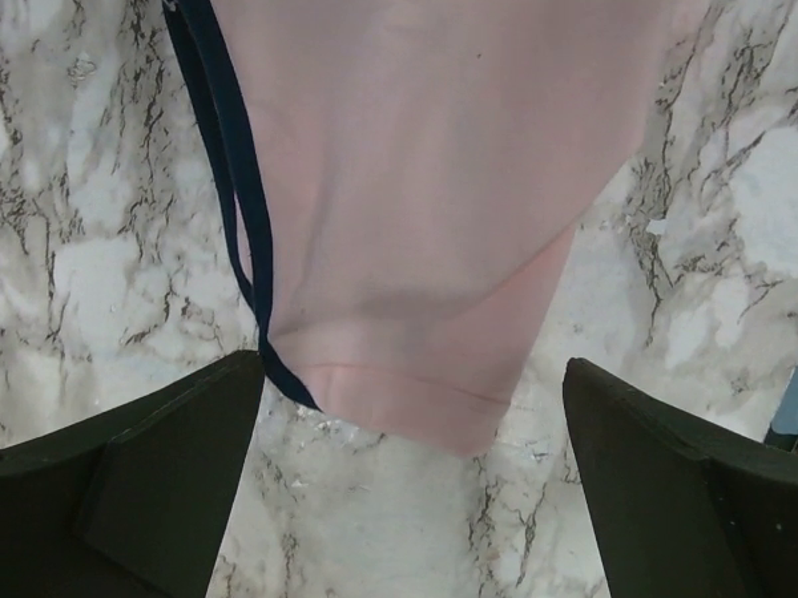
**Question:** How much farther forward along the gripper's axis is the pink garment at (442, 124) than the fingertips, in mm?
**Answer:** 74 millimetres ahead.

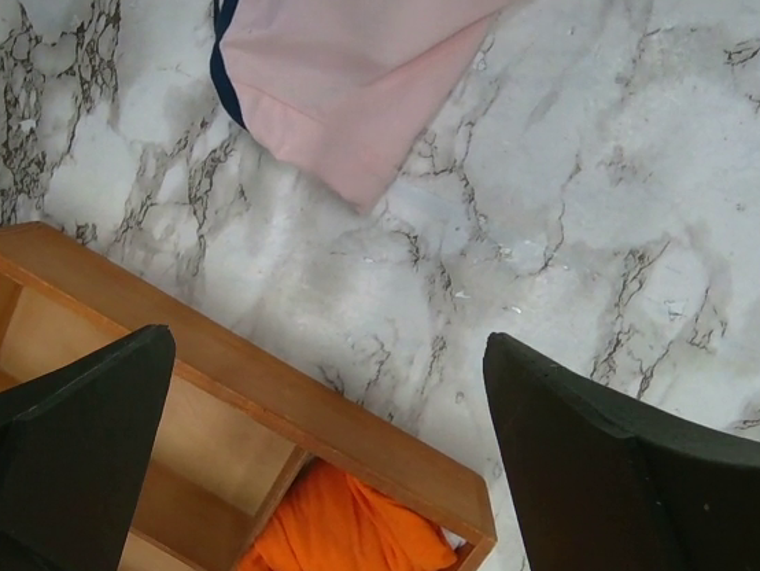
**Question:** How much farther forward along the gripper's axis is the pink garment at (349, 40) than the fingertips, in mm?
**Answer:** 147 millimetres ahead.

